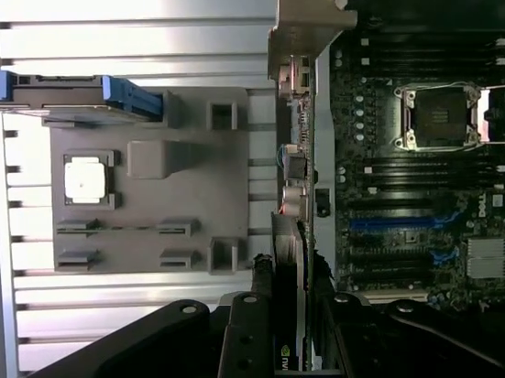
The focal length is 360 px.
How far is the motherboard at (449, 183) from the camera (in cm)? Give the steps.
True size ≈ 30.6 cm
Endpoints: (449, 34), (449, 307)
Size in pixels = 307 − 34 = 273 px
Depth = focal length × true size ÷ size in pixels = 360 × 30.6 ÷ 273 = 40.4 cm
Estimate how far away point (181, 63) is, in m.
0.40
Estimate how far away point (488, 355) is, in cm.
7.8
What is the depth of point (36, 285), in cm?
41.1
